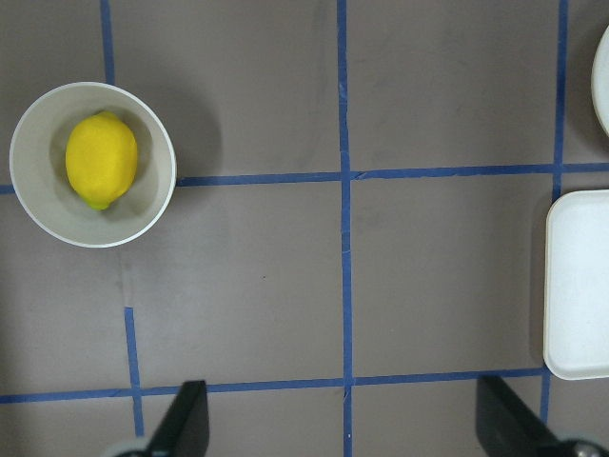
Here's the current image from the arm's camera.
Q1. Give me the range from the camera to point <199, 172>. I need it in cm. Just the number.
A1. 47.7

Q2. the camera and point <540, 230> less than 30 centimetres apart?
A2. No.

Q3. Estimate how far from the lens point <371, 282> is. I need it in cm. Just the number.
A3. 50.1

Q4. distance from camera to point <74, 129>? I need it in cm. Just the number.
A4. 42.4

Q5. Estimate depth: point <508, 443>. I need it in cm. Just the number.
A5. 12.2

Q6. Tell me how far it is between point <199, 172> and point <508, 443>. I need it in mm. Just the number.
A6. 412

